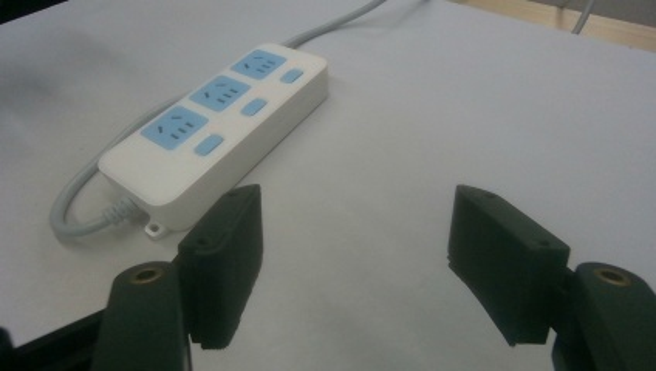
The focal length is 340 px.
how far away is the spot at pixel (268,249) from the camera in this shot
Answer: From the lens, the spot at pixel (268,249) is about 19.4 cm away.
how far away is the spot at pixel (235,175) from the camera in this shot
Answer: From the lens, the spot at pixel (235,175) is about 21.8 cm away.
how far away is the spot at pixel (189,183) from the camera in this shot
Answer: From the lens, the spot at pixel (189,183) is about 19.1 cm away.
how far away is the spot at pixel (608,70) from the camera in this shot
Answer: From the lens, the spot at pixel (608,70) is about 27.9 cm away.
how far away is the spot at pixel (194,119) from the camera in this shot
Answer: From the lens, the spot at pixel (194,119) is about 22.5 cm away.
